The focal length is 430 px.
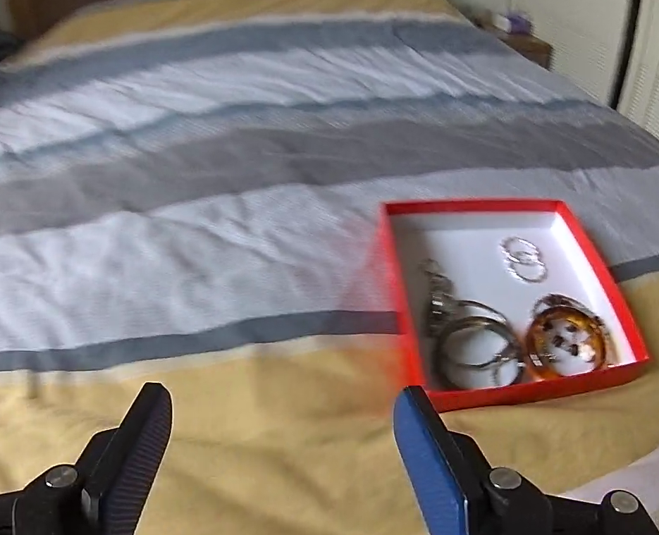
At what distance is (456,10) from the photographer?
1354 millimetres

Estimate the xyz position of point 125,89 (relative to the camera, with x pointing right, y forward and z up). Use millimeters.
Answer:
(-402, 757, 366)

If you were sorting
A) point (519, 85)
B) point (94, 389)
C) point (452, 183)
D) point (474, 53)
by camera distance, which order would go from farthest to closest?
point (474, 53) > point (519, 85) > point (452, 183) > point (94, 389)

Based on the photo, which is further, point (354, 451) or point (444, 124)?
point (444, 124)

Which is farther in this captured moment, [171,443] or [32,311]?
[32,311]

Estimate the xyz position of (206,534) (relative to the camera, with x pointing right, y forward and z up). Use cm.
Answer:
(-6.9, 21.6, -16.0)

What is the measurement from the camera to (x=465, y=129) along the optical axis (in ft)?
1.995

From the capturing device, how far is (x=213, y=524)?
8.73 inches

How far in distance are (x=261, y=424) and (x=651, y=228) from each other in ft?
1.727

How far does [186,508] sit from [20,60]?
4.931 feet

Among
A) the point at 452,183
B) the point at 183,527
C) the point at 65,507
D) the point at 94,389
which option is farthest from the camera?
the point at 452,183

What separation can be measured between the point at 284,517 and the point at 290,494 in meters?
0.015

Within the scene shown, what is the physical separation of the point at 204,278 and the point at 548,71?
1030 millimetres

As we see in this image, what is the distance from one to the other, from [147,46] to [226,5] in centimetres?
35.3

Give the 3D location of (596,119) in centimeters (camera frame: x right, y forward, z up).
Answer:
(53.1, 70.1, 28.9)

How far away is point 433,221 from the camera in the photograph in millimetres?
426

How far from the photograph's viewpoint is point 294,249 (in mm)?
405

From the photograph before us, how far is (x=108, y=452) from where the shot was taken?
0.075 meters

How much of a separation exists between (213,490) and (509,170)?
0.490m

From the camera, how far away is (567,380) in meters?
0.277

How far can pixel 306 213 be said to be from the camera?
44.3 cm

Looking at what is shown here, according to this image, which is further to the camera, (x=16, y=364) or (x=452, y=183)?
(x=452, y=183)

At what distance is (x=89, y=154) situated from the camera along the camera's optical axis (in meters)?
0.557
